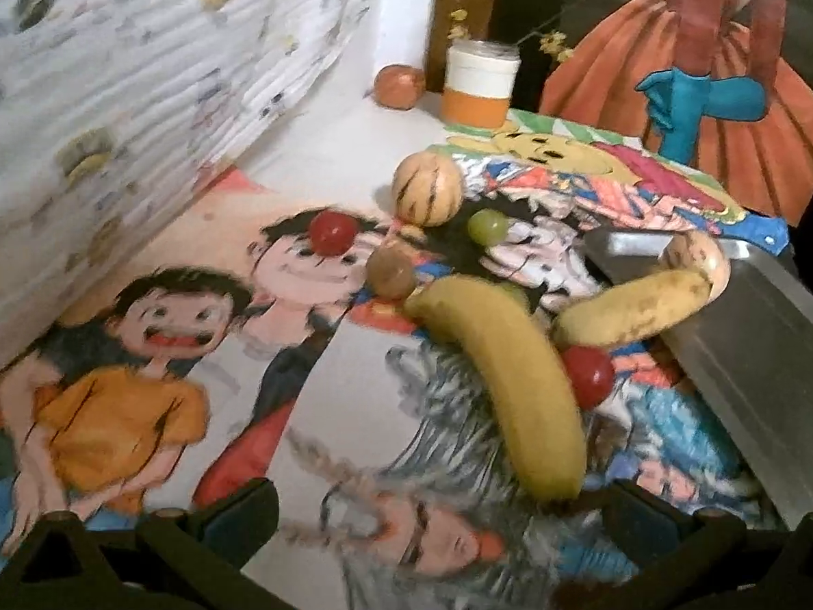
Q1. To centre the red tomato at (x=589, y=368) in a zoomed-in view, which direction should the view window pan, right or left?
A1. Right

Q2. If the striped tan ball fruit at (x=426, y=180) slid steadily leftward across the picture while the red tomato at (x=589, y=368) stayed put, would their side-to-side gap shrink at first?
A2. No

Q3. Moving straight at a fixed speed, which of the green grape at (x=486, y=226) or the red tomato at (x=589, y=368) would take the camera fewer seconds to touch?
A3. The red tomato

